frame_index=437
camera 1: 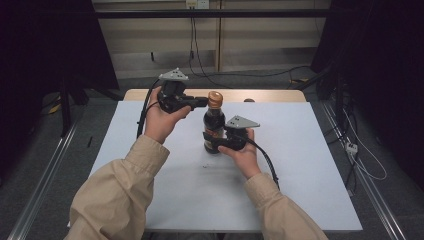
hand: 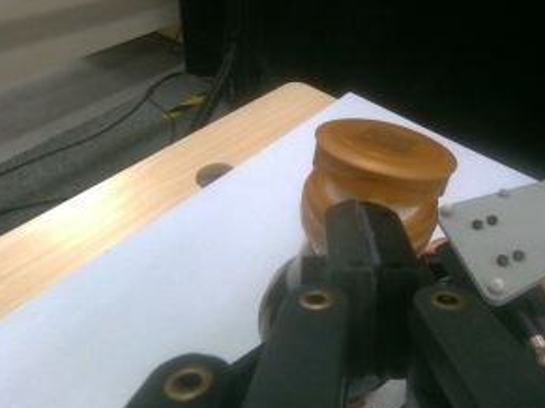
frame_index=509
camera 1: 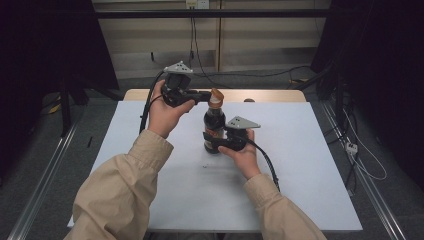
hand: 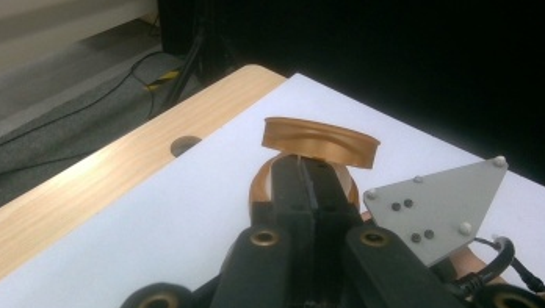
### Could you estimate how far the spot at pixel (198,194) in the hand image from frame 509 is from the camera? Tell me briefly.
That's 0.40 metres.

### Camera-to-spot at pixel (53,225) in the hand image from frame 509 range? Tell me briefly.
0.37 metres.

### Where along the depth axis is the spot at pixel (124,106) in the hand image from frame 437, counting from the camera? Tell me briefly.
Close to 1.74 metres.

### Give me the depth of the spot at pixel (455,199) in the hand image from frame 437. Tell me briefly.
It's about 0.45 metres away.

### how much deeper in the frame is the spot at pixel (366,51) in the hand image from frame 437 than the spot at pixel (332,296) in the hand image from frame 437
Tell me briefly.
It's 0.96 metres deeper.

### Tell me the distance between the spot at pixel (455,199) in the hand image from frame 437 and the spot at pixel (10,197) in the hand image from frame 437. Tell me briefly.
They're about 1.36 metres apart.

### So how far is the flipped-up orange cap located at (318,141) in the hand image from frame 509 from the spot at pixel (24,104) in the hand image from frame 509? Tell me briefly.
Roughly 1.76 metres.

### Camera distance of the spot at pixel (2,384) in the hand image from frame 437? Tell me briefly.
Its depth is about 0.30 metres.

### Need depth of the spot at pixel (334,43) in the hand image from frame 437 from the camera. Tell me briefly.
It's about 1.11 metres away.

